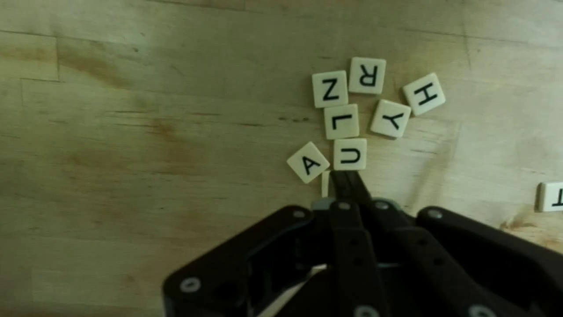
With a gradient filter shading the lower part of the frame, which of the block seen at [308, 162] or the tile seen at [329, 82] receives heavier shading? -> the block
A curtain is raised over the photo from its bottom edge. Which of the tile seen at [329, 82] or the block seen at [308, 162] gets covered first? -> the block
